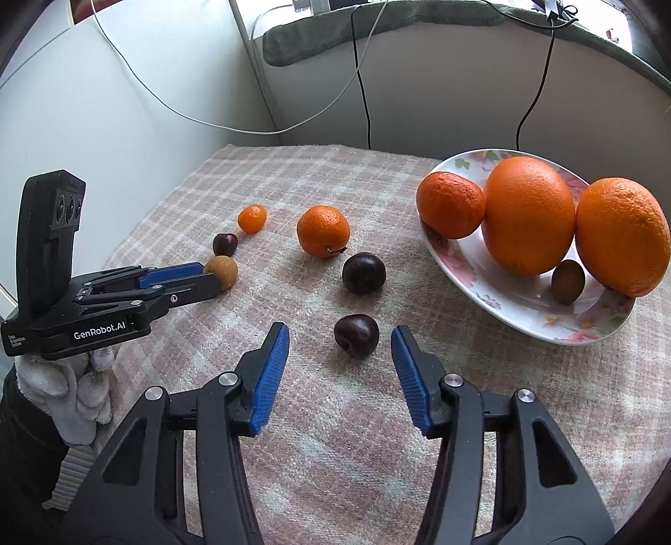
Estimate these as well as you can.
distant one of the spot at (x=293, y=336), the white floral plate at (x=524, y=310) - the spot at (x=293, y=336)
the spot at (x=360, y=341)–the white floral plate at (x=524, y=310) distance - 89 millimetres
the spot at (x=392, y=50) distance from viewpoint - 267 millimetres
